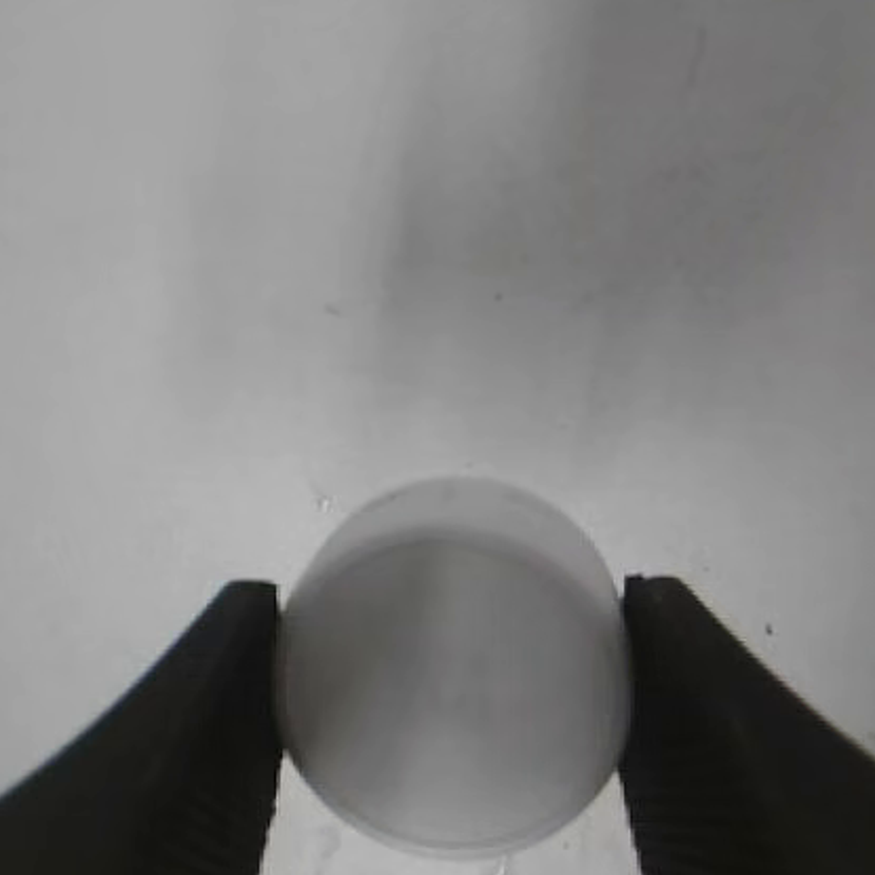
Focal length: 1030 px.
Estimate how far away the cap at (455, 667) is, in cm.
10.3
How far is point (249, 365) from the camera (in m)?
0.160
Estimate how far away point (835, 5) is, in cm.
13.9
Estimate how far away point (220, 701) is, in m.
0.091
